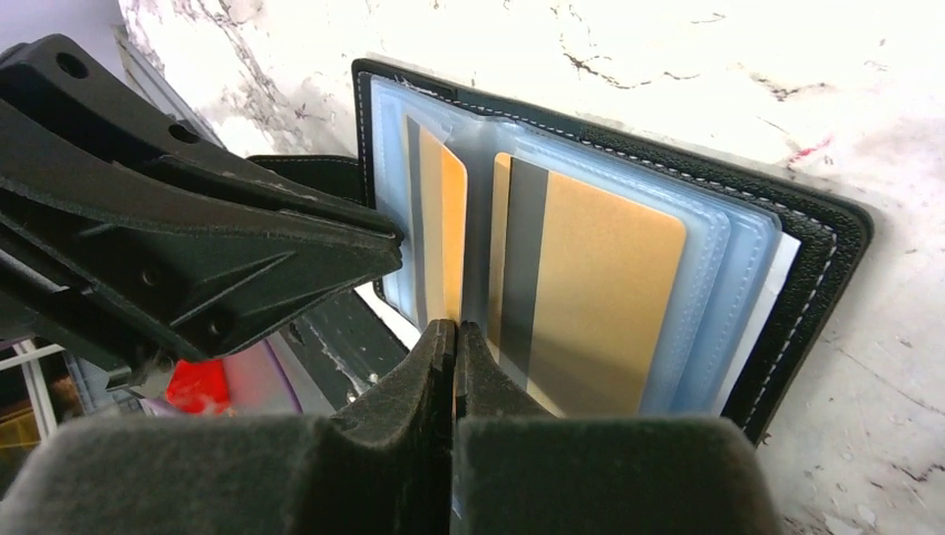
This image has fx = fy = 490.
**Question:** Taking the point where the gripper's fingers meet when closed as the origin, give the x, y, z location of the gold credit card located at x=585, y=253 in inches along the camera axes, x right, y down, z forward.
**Answer:** [1.2, -0.9, -1.5]

